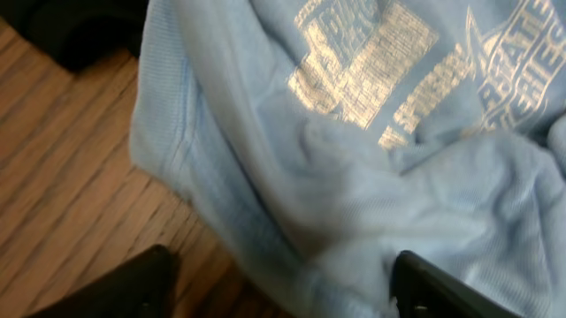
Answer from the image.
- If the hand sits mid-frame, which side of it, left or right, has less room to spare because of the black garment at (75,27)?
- left
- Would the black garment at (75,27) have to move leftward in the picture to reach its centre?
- no
